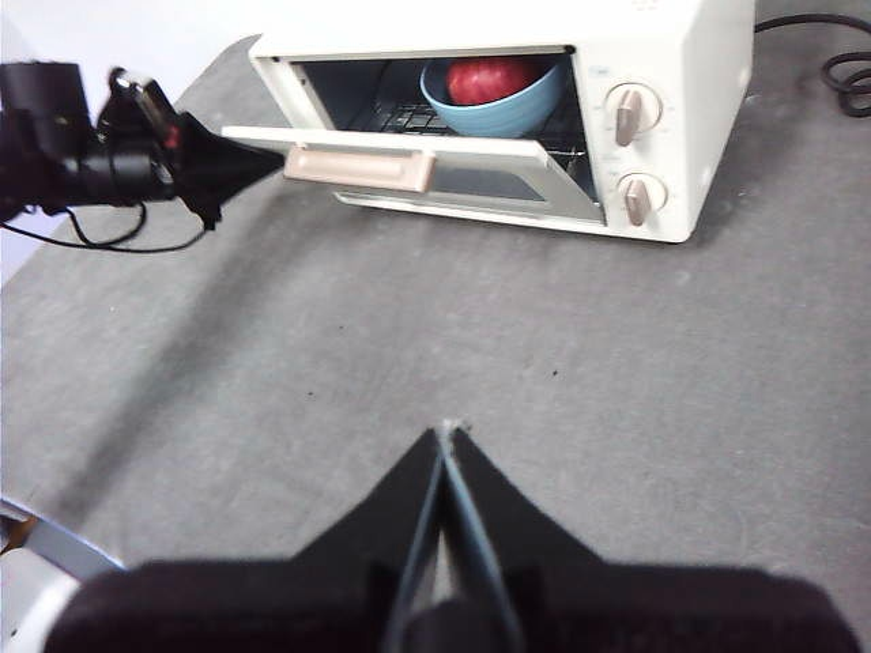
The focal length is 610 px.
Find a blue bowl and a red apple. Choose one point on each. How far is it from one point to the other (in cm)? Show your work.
Blue bowl: at (497, 108), depth ≈ 44.1 cm
Red apple: at (489, 76), depth ≈ 44.5 cm
Difference in the image plane ≈ 2.5 cm
Depth difference = 44.5 - 44.1 = 0.4 cm
Distance = √(difference in the image plane² + depth difference²) = √(2.5² + 0.4²) = 2.5 cm
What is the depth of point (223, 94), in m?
0.957
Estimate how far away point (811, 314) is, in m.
0.439
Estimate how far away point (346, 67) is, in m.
0.552
